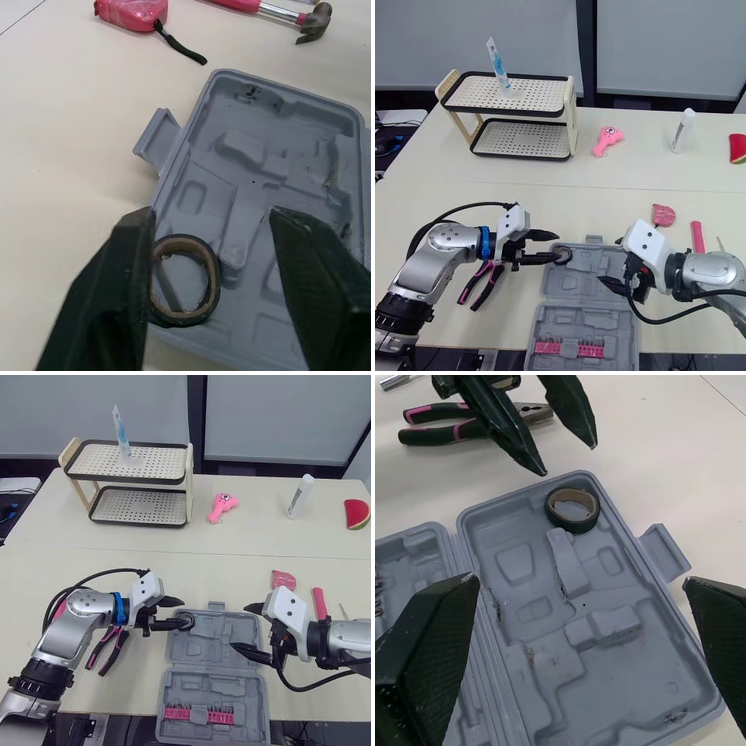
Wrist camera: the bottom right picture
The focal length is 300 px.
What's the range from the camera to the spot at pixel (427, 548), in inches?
9.3in

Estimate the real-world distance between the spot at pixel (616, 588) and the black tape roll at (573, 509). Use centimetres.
7.5cm

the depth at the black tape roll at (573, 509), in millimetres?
247mm

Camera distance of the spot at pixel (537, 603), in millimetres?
219mm

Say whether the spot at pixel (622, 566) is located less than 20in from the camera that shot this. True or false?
true

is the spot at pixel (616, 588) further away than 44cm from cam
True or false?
false

